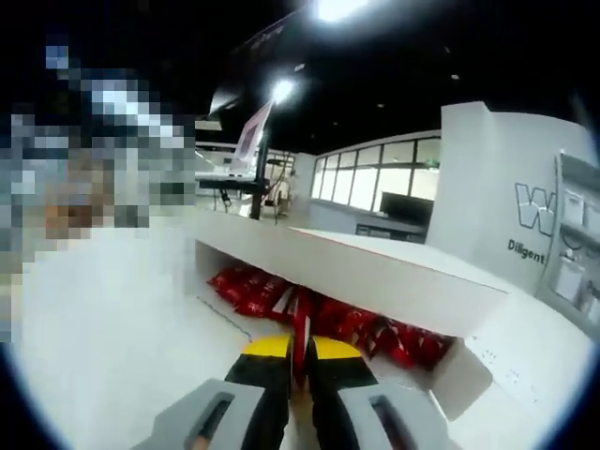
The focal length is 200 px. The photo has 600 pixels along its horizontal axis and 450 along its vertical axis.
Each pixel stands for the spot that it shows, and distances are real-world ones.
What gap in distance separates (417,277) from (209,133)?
18.796 feet

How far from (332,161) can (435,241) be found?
372.2 centimetres

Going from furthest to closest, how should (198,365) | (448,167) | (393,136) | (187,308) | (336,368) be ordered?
(393,136) → (448,167) → (187,308) → (198,365) → (336,368)

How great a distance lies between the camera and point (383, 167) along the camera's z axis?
3693 millimetres

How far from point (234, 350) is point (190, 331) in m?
0.039

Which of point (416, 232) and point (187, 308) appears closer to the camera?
point (187, 308)

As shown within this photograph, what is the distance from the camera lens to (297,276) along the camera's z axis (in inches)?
5.09

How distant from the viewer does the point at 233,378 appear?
0.199 feet

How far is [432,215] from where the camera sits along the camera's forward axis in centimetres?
208.5

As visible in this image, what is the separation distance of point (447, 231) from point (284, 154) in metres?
4.304

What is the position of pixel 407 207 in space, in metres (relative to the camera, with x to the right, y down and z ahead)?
(1.632, -0.504, 2.718)

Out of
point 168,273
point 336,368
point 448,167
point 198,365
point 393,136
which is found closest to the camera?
point 336,368

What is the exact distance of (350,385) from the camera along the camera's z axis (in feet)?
0.191

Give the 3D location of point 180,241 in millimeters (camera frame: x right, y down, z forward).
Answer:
(-213, 2, 302)

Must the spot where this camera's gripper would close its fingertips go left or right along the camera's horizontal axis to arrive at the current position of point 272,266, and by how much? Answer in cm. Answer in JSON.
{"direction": "left", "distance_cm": 3.2}

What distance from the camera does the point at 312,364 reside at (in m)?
0.081

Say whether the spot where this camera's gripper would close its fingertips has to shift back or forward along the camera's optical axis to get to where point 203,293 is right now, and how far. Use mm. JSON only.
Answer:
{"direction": "forward", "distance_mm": 46}

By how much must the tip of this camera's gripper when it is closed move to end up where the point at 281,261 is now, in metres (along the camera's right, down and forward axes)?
(-0.025, -0.041, 0.005)

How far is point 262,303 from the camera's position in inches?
6.40

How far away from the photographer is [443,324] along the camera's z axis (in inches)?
3.27

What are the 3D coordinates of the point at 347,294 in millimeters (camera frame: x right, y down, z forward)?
(27, 33, 113)

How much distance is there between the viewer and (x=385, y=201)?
3.232 meters

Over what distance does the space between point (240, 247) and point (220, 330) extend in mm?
68

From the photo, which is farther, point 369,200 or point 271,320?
point 369,200

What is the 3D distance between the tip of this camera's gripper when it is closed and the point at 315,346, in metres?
0.037

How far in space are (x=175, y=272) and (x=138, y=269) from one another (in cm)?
5.5
